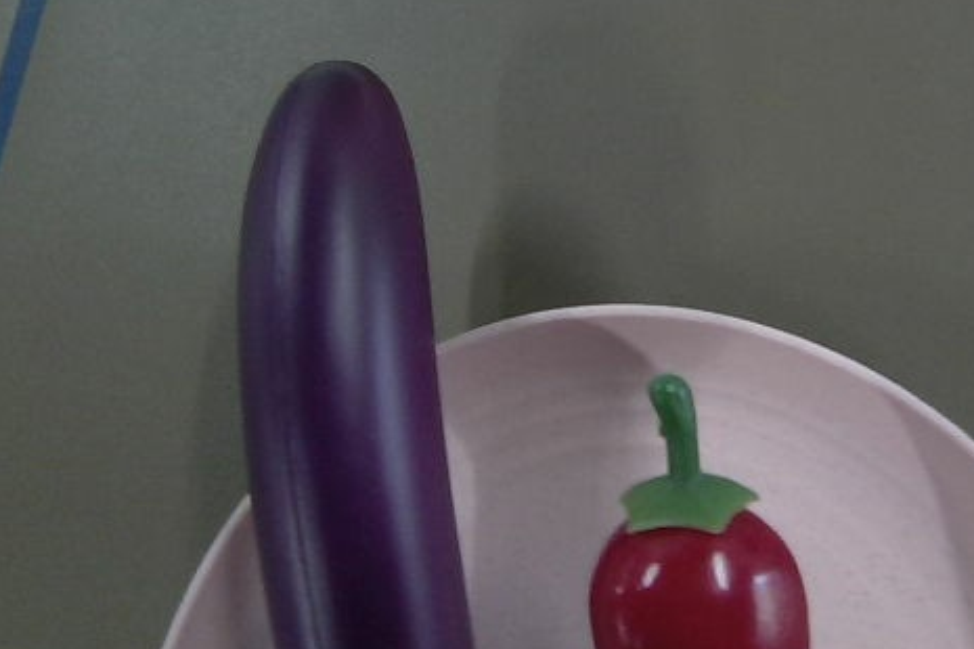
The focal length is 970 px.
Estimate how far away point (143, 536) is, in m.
0.271
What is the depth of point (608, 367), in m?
0.237
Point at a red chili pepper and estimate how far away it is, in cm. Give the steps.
Position in the image: (700, 618)
Edges: (610, 541), (782, 541)
Size in the image = 782 − 610 = 172 px
Physical size ≈ 2.5 cm
Depth = focal length × physical size / size in the image = 970 × 2.5 / 172 = 14.1 cm
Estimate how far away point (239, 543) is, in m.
0.232
